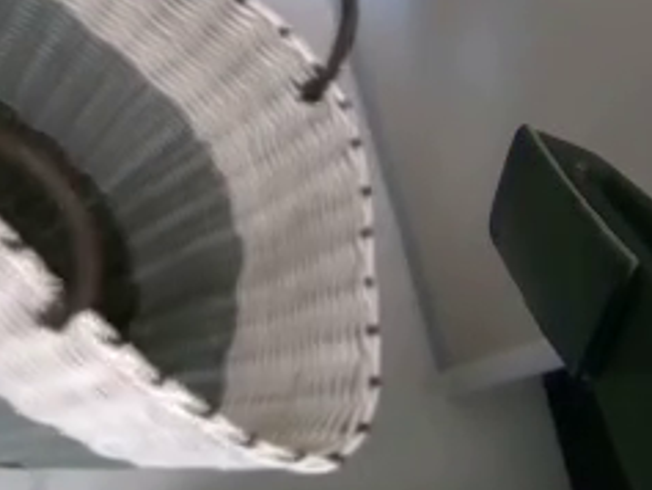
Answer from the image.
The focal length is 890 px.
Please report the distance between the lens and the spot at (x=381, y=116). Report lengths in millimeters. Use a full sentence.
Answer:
In camera coordinates, the spot at (x=381, y=116) has a depth of 1395mm.
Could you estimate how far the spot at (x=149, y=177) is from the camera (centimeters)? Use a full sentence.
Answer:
The distance between the lens and the spot at (x=149, y=177) is 80.2cm.
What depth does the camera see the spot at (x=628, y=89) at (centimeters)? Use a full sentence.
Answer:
Seen from the camera, the spot at (x=628, y=89) lies at a depth of 116.0cm.
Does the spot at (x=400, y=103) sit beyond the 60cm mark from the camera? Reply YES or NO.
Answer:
YES
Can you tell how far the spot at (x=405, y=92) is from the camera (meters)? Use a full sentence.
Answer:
Seen from the camera, the spot at (x=405, y=92) lies at a depth of 1.369m.
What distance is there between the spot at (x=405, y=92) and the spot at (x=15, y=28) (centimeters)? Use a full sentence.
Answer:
The 3D distance between the spot at (x=405, y=92) and the spot at (x=15, y=28) comes to 74.7cm.
